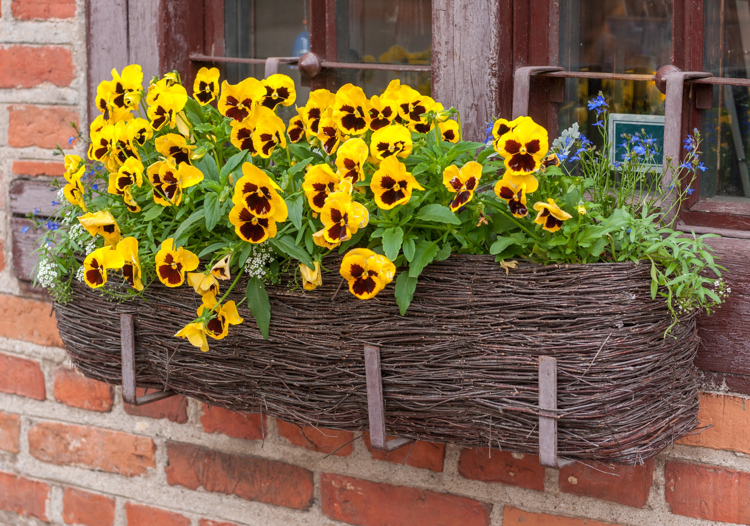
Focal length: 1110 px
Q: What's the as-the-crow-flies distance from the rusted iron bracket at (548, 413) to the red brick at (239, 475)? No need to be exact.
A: Approximately 0.7 meters
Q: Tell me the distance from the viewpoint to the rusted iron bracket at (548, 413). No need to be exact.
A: Approximately 1.3 meters
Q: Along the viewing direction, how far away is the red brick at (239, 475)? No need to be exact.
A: Approximately 1.9 meters
